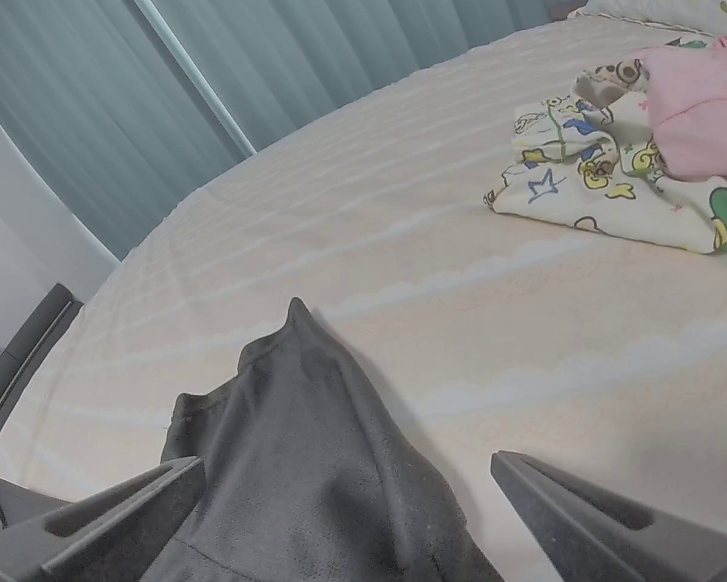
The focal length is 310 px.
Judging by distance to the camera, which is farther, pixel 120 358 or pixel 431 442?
pixel 120 358

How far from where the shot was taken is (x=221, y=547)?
111 mm

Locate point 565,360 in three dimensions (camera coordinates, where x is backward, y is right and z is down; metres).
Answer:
(-0.121, 0.087, 0.029)

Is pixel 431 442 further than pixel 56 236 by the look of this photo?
No

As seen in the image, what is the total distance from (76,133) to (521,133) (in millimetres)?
2227

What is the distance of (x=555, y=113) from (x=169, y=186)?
191.6 cm

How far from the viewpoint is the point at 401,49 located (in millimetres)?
1067

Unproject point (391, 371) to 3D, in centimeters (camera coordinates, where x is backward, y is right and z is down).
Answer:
(-15.9, 1.5, 4.1)

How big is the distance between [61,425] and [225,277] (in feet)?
1.112

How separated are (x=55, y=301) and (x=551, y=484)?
2555 mm

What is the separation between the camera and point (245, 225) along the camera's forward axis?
459 mm

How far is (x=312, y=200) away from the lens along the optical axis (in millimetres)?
392

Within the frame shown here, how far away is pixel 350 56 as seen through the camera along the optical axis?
110.0 cm

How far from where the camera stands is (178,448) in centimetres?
15.7

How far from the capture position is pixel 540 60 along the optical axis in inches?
17.40

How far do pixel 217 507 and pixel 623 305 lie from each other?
0.722ft

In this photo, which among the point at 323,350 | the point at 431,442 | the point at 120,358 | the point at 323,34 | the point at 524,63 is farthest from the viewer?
the point at 323,34

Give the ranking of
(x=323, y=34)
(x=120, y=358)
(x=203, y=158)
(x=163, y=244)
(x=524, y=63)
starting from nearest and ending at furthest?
1. (x=120, y=358)
2. (x=524, y=63)
3. (x=163, y=244)
4. (x=323, y=34)
5. (x=203, y=158)

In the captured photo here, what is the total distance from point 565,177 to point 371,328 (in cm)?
15.2

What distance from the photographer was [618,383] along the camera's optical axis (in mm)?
103

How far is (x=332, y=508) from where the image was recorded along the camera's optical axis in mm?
104

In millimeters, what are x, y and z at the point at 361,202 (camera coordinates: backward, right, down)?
(-317, -1, -90)

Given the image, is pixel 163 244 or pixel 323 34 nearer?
pixel 163 244
